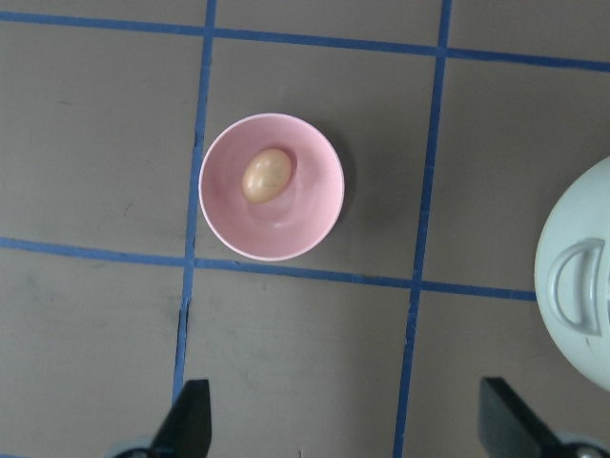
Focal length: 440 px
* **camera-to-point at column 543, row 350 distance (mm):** 458
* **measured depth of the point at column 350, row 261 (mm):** 463
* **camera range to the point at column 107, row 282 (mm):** 474
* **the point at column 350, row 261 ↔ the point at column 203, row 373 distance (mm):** 198
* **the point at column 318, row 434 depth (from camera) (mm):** 472
